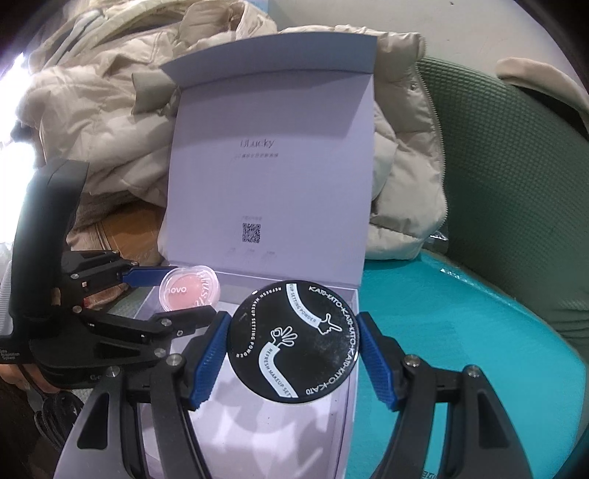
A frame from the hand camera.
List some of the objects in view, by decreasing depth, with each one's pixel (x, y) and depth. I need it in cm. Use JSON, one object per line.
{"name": "brown cardboard box", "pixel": [132, 230], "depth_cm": 28.7}
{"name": "white cardboard gift box", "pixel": [271, 168], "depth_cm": 20.3}

